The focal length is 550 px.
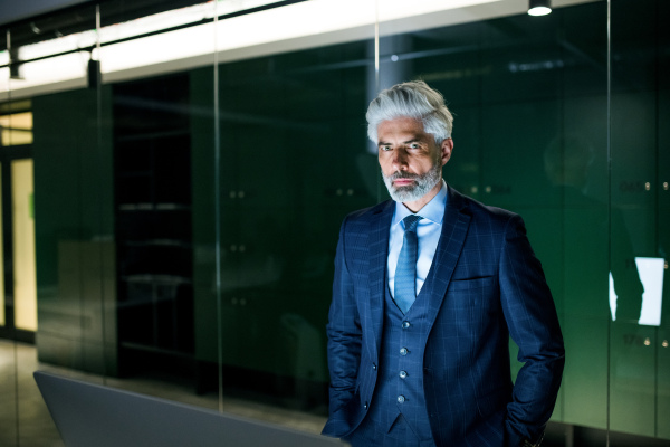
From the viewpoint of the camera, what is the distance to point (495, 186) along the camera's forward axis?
264cm

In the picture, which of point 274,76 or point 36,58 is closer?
point 274,76

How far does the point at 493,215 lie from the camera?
1.55m

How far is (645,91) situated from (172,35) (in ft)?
9.22

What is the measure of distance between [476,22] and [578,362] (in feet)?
5.46

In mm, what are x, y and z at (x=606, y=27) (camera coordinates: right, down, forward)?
(1175, -847, 2373)

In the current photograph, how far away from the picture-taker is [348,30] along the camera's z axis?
9.98 feet

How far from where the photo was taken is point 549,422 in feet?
8.60

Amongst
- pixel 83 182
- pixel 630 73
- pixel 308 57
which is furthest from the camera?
pixel 83 182

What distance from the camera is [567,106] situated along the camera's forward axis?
247cm

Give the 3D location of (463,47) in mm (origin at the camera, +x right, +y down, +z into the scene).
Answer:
(630, -859, 2682)

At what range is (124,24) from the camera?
3746mm

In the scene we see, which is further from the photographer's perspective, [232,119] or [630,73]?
[232,119]

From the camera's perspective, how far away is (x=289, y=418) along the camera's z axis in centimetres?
345

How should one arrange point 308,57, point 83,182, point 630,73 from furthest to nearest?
point 83,182 → point 308,57 → point 630,73

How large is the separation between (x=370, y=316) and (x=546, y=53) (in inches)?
64.7

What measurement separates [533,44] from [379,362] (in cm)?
175

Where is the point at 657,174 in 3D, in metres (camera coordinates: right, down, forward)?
(1.34, -0.20, 2.29)

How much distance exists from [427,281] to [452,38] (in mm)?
1646

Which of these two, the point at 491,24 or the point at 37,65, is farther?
the point at 37,65

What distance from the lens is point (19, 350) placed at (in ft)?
13.9

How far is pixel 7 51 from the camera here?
13.5 ft

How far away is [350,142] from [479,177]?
80 cm
